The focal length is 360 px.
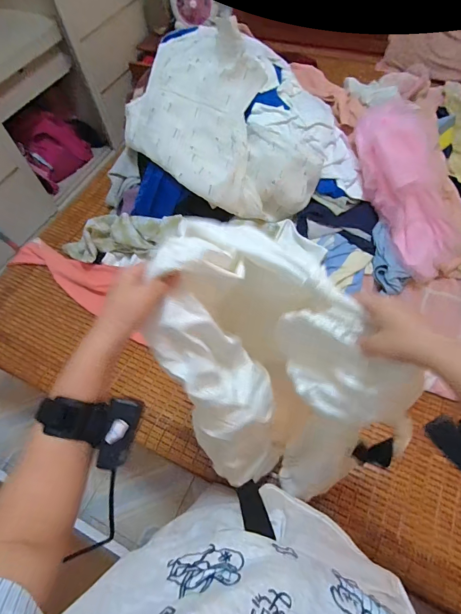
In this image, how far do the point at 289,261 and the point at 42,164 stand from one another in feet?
6.96

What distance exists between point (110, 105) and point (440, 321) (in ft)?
6.95

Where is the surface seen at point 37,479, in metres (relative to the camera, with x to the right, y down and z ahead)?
(-0.172, 0.154, 0.319)

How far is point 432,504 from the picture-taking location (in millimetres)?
753

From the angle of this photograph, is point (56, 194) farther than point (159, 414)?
Yes

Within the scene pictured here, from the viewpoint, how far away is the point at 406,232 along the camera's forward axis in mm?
951

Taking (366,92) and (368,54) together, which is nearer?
(366,92)

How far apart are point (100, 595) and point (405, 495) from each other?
71.5 cm

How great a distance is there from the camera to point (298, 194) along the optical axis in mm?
987

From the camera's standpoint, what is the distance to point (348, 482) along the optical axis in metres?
0.78

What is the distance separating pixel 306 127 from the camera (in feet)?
3.17

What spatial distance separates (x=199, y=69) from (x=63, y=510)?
3.524ft

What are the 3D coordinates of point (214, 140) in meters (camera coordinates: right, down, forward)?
(-0.043, -0.455, 0.975)

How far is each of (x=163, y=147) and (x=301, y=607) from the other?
1.02 metres

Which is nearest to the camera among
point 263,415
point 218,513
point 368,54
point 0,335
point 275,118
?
point 218,513

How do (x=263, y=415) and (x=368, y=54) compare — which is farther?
(x=368, y=54)

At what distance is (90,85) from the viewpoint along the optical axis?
6.470 feet

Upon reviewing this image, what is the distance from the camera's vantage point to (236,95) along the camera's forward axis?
3.205 ft

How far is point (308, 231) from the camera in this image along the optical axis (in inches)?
39.46

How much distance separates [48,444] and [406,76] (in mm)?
1631

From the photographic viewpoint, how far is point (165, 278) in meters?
0.41

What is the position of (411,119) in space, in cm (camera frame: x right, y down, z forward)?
(52.4, -54.3, 103.1)

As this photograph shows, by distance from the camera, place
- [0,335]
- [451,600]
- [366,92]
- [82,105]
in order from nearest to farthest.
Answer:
[451,600] → [0,335] → [366,92] → [82,105]
